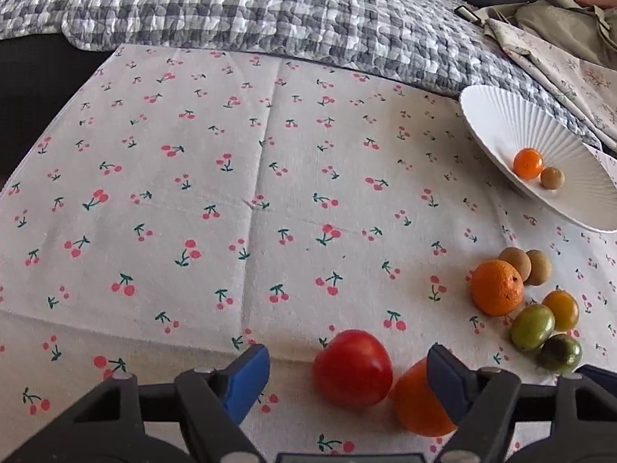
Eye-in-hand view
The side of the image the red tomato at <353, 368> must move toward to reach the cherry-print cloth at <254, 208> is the left.
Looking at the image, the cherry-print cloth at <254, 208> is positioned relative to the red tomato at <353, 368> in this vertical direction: up.
